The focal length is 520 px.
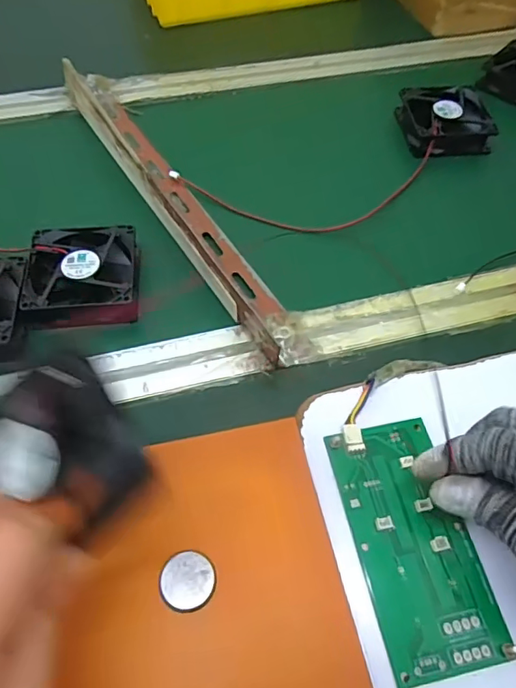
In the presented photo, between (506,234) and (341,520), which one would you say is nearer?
(341,520)

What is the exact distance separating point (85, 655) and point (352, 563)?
143 mm

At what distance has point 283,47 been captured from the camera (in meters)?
0.733

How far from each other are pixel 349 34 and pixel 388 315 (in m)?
0.538

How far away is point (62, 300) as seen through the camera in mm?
378

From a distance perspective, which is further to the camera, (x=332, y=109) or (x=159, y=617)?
(x=332, y=109)

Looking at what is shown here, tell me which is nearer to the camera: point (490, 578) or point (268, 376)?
point (490, 578)

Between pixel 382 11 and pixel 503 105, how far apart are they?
0.267 meters

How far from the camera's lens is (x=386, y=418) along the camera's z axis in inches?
13.06

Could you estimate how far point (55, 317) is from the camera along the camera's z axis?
39.6cm

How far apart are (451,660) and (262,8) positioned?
68.2 cm

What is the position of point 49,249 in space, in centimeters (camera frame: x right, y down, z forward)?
(-16.2, -7.3, 40.2)

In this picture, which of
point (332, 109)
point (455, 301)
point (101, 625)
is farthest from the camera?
point (332, 109)

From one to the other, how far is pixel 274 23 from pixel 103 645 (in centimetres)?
75.2

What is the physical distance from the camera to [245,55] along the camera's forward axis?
726 mm

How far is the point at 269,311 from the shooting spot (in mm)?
397

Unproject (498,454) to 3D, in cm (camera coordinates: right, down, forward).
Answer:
(11.5, 5.3, 25.0)

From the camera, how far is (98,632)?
250 mm

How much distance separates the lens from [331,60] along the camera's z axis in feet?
1.916

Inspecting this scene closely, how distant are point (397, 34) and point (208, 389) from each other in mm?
639

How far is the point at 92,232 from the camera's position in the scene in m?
0.416

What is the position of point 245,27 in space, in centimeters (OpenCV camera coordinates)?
(-1.7, -42.9, 70.3)

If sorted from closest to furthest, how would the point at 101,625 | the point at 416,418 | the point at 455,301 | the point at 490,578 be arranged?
the point at 101,625
the point at 490,578
the point at 416,418
the point at 455,301
